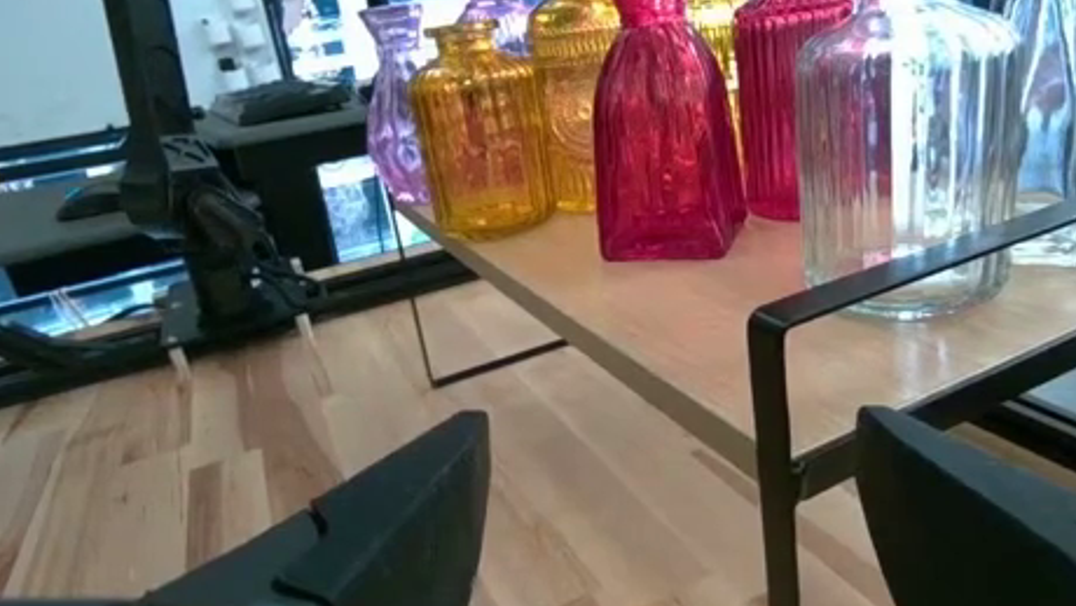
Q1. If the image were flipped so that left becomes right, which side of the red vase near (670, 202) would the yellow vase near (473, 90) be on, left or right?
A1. right

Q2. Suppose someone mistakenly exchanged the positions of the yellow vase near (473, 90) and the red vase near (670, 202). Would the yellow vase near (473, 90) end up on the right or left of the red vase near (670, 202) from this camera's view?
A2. right

